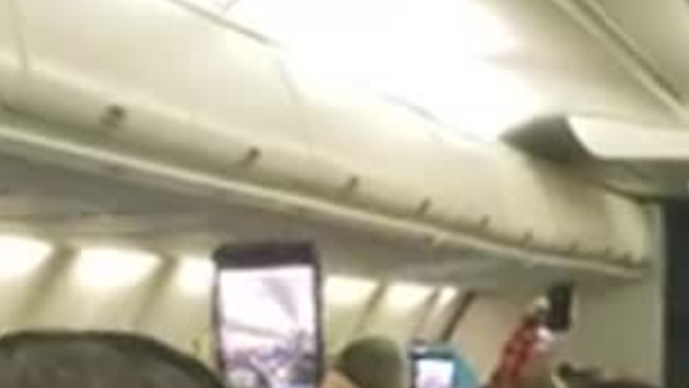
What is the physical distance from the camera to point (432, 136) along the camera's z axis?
50.4ft

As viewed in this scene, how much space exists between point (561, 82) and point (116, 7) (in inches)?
324

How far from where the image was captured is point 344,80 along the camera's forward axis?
13055 millimetres

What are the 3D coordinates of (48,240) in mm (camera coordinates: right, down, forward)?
(-1458, 229, 12912)

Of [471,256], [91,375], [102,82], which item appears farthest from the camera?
[471,256]

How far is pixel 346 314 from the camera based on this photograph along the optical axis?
66.8 ft

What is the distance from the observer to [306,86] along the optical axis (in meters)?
11.9

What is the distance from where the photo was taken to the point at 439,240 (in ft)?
50.9

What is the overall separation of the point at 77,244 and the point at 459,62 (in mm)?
3047

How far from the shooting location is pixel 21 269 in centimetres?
1330

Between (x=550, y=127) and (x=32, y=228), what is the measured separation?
7.58 m

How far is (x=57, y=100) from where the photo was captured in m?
7.91

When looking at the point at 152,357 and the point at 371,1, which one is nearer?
the point at 152,357

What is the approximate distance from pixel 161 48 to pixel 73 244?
4.23m

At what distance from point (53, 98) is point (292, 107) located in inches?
141

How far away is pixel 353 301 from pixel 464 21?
7226 millimetres

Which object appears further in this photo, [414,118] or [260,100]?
[414,118]

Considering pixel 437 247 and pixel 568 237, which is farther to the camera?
pixel 568 237

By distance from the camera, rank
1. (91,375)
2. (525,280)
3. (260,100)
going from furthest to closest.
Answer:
1. (525,280)
2. (260,100)
3. (91,375)

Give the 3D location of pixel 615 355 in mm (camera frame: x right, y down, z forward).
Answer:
(2770, 1651, 26495)

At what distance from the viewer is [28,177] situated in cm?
892

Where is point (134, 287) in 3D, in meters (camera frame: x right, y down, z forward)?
(-1.21, 0.54, 15.01)

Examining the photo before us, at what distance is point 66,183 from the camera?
9.38m
